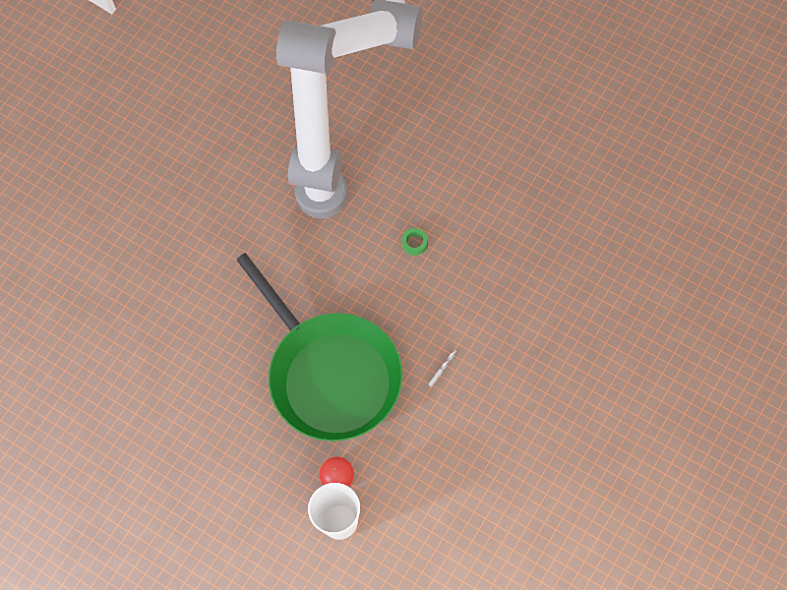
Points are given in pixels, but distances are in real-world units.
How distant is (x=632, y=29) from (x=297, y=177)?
0.74 m

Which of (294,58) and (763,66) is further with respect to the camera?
(763,66)

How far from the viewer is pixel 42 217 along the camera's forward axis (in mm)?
2876

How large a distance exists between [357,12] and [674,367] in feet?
3.11

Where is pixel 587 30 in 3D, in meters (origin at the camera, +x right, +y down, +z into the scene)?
(0.380, -0.517, 2.949)

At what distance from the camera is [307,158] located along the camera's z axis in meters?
2.68

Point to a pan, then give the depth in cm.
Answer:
[330, 371], 272.5 cm

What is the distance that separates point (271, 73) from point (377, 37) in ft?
1.46

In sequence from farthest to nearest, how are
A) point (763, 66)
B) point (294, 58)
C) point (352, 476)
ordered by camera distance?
point (763, 66), point (352, 476), point (294, 58)

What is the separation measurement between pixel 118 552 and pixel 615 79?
1284 millimetres

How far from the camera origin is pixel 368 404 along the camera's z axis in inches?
106.24

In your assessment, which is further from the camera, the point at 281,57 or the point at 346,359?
the point at 346,359

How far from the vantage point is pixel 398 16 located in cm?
259.4

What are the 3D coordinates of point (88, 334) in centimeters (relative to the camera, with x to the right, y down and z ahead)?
(-56.4, 7.4, 278.4)

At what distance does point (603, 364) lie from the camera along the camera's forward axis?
8.868ft

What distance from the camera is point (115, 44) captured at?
3003 mm

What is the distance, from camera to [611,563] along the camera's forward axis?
101.36 inches

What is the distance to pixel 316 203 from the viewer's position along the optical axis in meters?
2.81
